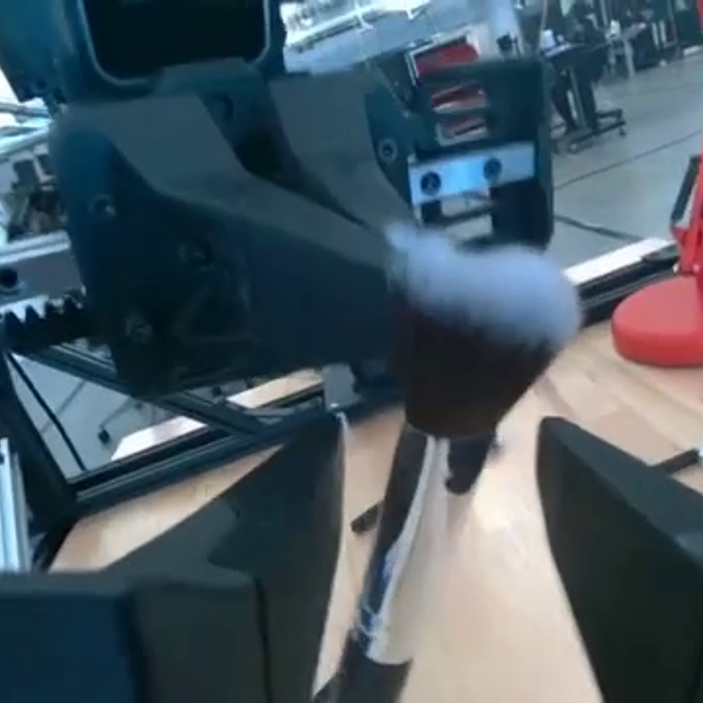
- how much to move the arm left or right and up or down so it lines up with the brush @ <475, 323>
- right: 4 millimetres; up: 28 millimetres
